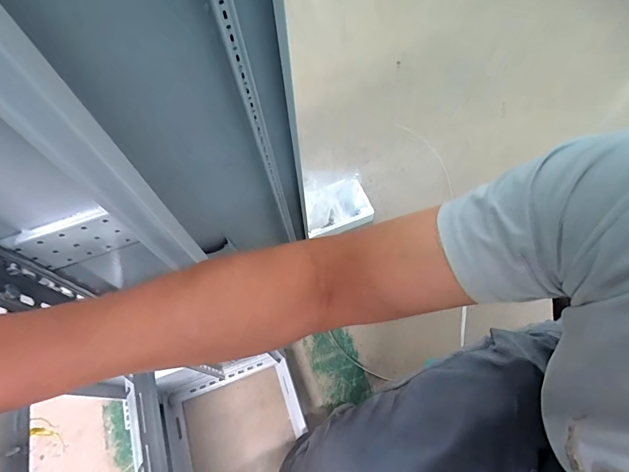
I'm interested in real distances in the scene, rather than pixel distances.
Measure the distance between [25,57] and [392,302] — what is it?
0.293 metres

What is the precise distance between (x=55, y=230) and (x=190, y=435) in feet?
2.987

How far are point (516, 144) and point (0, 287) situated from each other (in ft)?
4.717

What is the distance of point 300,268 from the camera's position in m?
0.302

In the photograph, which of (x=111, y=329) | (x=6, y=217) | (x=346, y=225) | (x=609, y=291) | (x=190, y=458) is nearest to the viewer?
(x=609, y=291)

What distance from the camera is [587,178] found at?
0.704 ft

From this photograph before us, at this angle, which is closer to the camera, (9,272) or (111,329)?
(111,329)

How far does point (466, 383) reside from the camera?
42.4cm

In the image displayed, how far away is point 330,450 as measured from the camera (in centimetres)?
38.2

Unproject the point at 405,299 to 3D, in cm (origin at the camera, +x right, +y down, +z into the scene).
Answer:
(7.2, 5.1, 28.2)

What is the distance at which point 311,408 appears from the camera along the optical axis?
101.6 centimetres

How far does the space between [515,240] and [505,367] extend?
0.255 m

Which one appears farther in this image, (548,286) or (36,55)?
(548,286)

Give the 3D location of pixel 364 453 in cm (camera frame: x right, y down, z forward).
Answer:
(5.3, 23.0, 37.6)

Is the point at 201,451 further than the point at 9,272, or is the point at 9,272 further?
the point at 201,451

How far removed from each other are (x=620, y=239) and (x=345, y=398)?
0.952 metres

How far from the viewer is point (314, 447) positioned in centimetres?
39.1

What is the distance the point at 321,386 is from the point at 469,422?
717 mm

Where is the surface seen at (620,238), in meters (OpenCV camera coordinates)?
(0.169, 0.001, 0.197)

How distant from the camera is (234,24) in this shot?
0.330 metres

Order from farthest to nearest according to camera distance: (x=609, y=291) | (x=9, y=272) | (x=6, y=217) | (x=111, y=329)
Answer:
1. (x=9, y=272)
2. (x=6, y=217)
3. (x=111, y=329)
4. (x=609, y=291)

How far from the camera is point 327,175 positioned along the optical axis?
1.184 meters

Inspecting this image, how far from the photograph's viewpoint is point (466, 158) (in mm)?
1307
